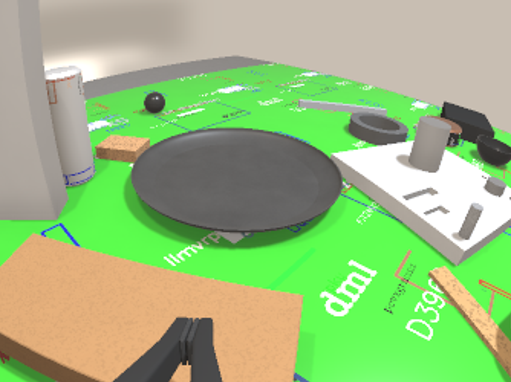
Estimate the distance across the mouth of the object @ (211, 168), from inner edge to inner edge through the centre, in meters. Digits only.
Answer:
0.237
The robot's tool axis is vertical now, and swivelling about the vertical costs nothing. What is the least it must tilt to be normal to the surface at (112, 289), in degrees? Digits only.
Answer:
0
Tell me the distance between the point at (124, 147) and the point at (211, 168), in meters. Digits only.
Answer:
0.121
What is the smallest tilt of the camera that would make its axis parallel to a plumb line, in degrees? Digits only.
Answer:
59
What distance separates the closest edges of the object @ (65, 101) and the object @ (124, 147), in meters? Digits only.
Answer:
0.027
